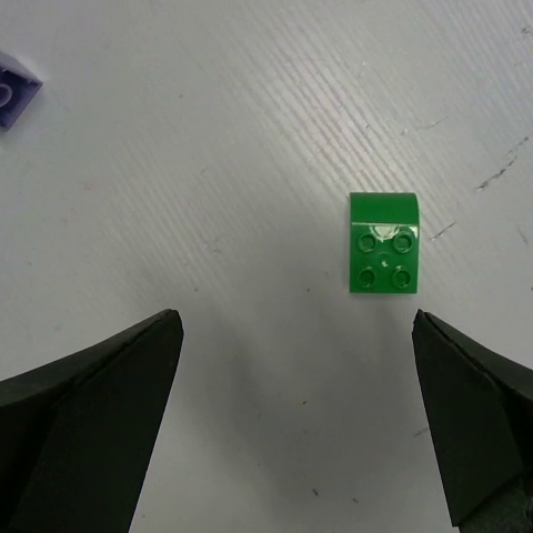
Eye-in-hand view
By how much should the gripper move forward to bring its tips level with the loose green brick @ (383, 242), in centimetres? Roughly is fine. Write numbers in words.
Six centimetres
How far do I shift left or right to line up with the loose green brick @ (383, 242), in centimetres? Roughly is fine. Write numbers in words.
Right: four centimetres
